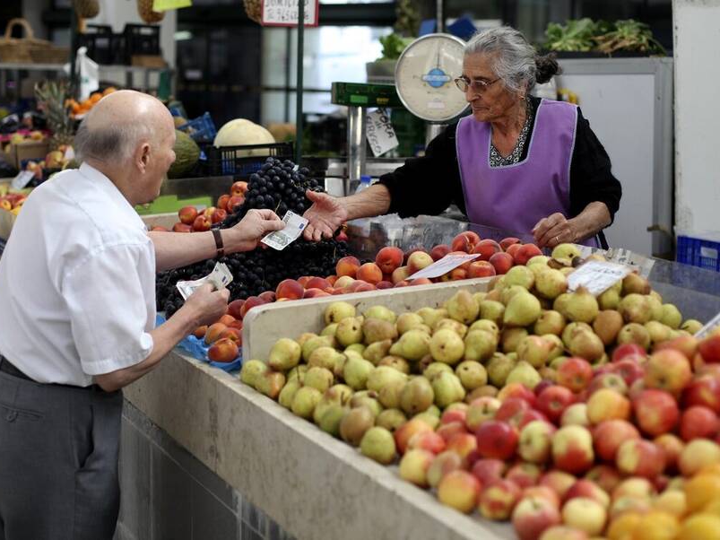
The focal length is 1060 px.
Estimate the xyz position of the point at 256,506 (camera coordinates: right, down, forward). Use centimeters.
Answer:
(-24, 56, 248)

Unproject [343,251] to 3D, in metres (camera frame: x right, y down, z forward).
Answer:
(-0.05, -0.06, 3.56)

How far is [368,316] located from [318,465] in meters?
0.59

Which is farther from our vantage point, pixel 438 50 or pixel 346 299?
pixel 438 50

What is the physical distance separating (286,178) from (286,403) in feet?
4.27

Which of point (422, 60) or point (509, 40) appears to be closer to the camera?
point (509, 40)

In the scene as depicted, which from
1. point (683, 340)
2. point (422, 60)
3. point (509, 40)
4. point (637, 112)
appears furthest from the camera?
point (637, 112)

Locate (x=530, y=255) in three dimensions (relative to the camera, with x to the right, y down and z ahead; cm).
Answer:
(48, -4, 300)

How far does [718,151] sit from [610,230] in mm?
1102

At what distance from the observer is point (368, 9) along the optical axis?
40.2ft

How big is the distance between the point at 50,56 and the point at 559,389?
907cm

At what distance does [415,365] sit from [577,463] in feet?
2.32

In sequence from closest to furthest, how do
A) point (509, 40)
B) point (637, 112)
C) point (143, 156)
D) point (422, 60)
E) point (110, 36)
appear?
1. point (143, 156)
2. point (509, 40)
3. point (422, 60)
4. point (637, 112)
5. point (110, 36)

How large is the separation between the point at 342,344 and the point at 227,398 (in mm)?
311

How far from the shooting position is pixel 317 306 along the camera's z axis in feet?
8.94

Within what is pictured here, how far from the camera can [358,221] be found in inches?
149

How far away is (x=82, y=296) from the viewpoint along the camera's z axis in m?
2.38

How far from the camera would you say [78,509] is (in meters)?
2.67

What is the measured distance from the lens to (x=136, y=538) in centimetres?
334

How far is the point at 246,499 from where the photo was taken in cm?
255

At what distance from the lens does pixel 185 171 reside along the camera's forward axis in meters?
5.15

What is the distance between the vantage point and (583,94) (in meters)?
5.87

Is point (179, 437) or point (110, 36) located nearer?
point (179, 437)
